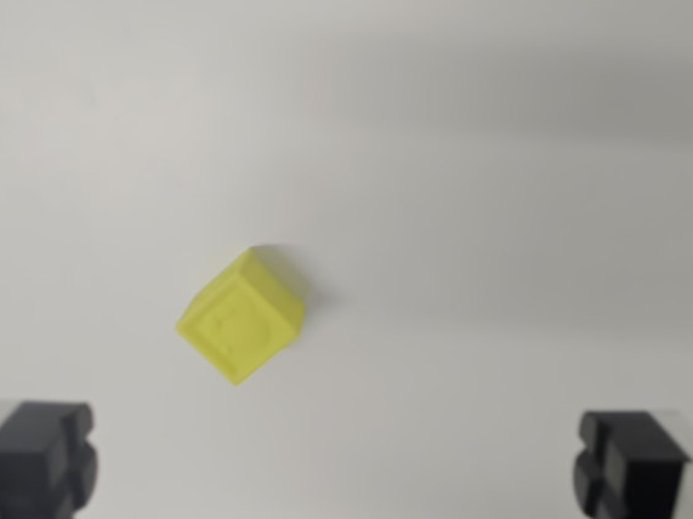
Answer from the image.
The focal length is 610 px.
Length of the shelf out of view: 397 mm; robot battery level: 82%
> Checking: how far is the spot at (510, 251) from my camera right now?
406 millimetres
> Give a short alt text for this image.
Yellow block on a pale surface
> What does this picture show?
A yellow cube-shaped block rests on a plain pale grey surface, with two dark gripper fingers visible at the bottom corners.
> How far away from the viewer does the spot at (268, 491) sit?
460 millimetres
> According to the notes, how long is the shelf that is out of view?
397 mm
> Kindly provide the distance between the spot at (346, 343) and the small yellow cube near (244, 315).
88 millimetres
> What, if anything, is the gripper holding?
Nothing
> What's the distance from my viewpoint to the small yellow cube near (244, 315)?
367 millimetres
